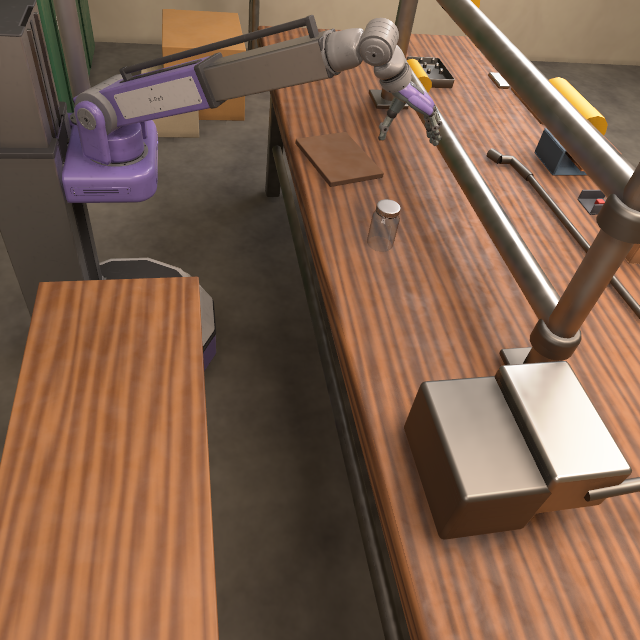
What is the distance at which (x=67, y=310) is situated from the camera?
1309 millimetres

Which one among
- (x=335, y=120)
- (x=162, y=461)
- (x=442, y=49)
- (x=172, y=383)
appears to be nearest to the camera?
(x=162, y=461)

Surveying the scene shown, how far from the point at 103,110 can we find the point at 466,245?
38.85 inches

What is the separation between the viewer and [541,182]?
5.969ft

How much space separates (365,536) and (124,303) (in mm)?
838

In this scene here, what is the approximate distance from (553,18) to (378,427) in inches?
178.36

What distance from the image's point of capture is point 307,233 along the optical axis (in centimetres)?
159.2

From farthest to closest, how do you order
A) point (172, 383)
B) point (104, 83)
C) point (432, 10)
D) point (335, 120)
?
point (432, 10)
point (335, 120)
point (104, 83)
point (172, 383)

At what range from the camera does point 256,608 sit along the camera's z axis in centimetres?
161.1

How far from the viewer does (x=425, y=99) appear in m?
1.188

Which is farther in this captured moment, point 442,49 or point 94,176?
point 442,49

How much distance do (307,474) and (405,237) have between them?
0.865m

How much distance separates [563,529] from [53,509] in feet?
2.914

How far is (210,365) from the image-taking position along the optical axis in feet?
7.147

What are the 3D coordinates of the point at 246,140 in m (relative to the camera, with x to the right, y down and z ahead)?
(-0.424, -1.036, 3.327)

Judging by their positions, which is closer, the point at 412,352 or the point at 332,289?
the point at 412,352

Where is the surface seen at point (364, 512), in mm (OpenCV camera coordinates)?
(118, 508, 1523)

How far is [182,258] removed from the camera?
2572 millimetres

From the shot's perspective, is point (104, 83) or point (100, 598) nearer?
point (100, 598)

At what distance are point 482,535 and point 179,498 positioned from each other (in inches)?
21.04

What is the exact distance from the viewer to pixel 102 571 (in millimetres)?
935

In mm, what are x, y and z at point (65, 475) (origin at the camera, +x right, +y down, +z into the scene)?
(-459, 280, 1039)

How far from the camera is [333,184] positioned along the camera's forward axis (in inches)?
65.47
